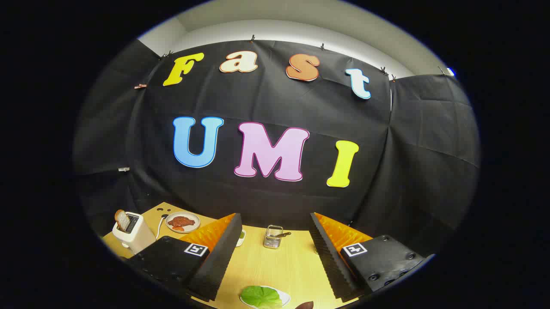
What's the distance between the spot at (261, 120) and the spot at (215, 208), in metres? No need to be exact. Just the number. 0.61
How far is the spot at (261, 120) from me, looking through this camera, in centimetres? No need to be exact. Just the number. 65
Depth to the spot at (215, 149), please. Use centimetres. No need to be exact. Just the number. 66
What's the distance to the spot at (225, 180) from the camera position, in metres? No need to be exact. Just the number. 0.69
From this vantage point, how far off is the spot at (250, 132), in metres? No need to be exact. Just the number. 0.65
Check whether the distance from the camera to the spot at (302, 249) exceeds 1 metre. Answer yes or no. no
